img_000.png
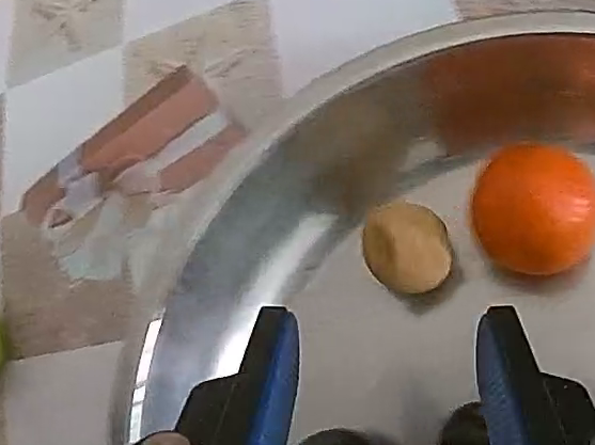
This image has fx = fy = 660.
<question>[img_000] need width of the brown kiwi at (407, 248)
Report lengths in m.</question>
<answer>roughly 0.025 metres</answer>
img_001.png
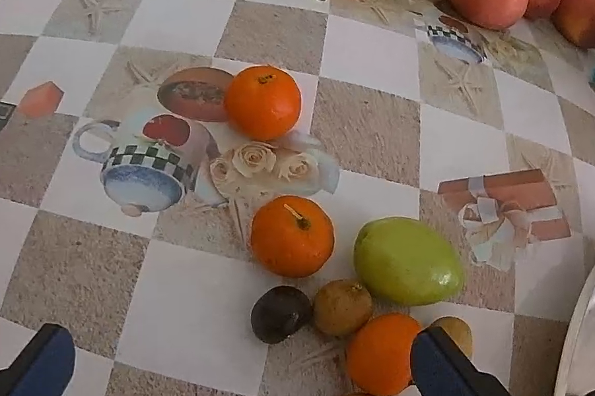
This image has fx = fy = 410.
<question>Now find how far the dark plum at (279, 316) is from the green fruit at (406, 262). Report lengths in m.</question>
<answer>roughly 0.058 metres</answer>
